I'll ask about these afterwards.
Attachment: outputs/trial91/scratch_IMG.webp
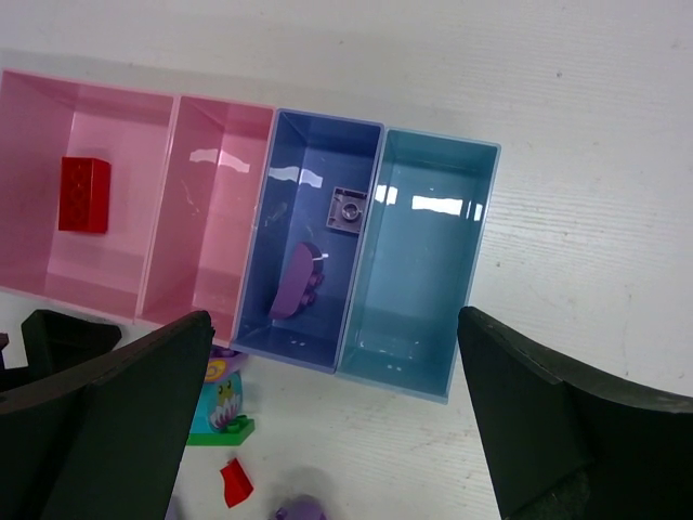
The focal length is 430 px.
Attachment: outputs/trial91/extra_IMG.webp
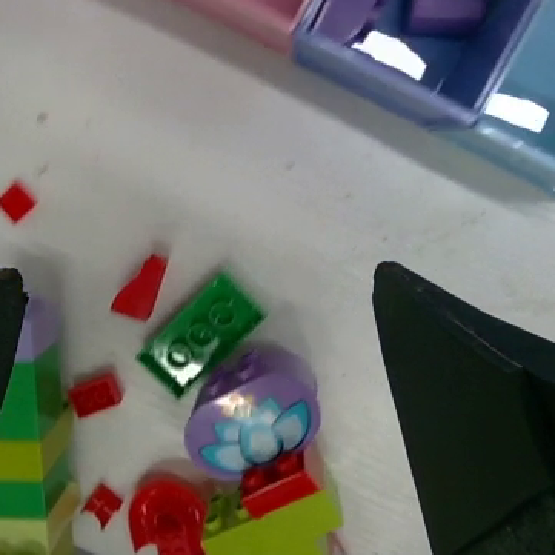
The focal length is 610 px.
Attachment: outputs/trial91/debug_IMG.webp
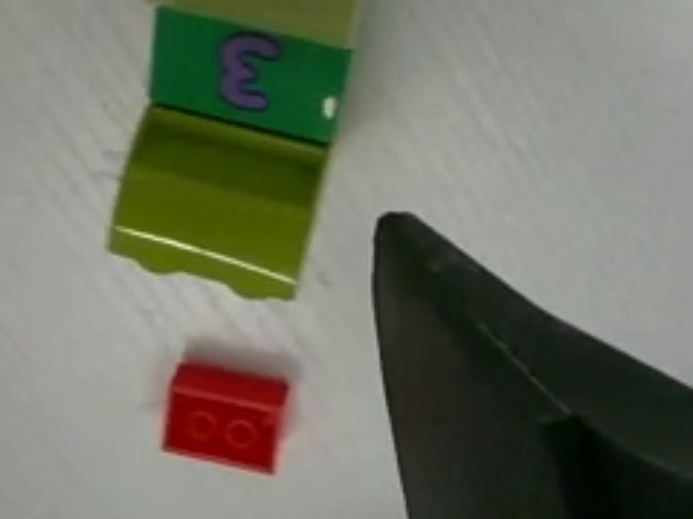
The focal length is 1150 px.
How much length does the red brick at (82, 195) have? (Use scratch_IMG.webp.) approx. 0.065 meters
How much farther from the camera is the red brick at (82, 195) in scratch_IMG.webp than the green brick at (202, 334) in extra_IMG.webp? 0.056 meters
